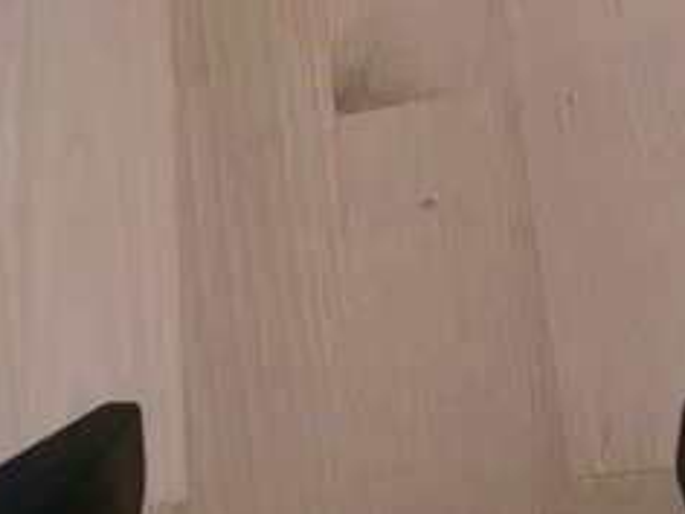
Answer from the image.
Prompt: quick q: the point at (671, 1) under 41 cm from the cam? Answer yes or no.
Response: yes

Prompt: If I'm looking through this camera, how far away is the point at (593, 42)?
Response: 24.3 cm

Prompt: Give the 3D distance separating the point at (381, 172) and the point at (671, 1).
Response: 8.4 cm

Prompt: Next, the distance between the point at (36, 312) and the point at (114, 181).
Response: 4.2 cm

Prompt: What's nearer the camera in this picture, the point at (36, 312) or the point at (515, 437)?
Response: the point at (515, 437)

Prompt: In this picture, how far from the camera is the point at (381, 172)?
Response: 24.8 cm

